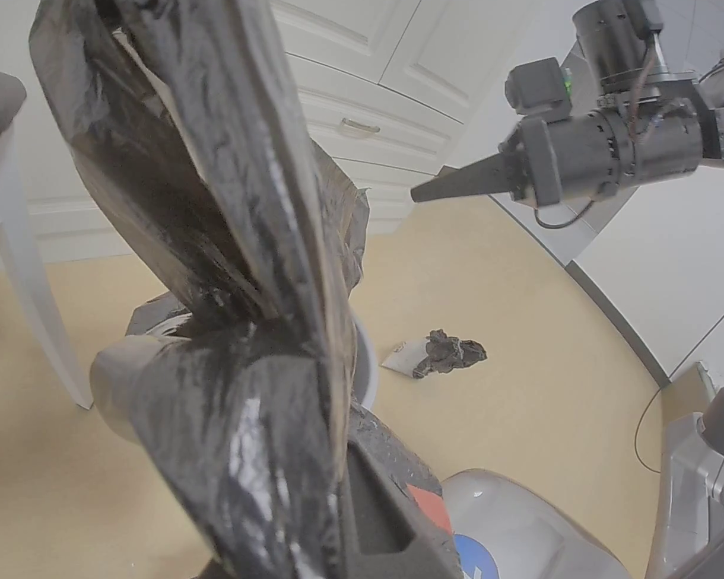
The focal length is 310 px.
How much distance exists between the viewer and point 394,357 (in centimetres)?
66.9

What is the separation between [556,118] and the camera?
0.547 ft

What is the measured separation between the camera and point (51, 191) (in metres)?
0.330

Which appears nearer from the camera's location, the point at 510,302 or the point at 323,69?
the point at 323,69

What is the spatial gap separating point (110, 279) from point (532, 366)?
1203 mm

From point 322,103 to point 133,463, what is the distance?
68.7 centimetres

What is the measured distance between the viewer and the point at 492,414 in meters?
0.733

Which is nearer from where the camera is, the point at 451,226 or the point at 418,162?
the point at 418,162

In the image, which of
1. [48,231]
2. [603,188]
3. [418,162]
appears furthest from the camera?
[418,162]

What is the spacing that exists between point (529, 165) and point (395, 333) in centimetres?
63.8

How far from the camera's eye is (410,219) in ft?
4.261

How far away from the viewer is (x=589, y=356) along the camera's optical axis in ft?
4.134

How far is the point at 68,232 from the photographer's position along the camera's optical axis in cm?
40.3

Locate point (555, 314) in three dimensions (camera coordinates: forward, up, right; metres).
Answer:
(1.370, -0.123, 0.935)

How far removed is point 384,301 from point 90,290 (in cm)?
68.7

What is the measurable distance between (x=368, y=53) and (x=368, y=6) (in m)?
0.092

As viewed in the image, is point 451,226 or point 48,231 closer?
point 48,231

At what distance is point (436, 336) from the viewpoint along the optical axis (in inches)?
24.14

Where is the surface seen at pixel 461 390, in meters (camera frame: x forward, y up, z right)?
(0.740, -0.251, 0.252)

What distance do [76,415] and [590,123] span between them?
64.9cm

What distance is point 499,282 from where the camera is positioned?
1.285 m

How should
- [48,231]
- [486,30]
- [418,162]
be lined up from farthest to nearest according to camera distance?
[418,162], [486,30], [48,231]

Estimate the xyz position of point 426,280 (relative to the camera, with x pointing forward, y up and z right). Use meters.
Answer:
(1.010, 0.028, 0.212)
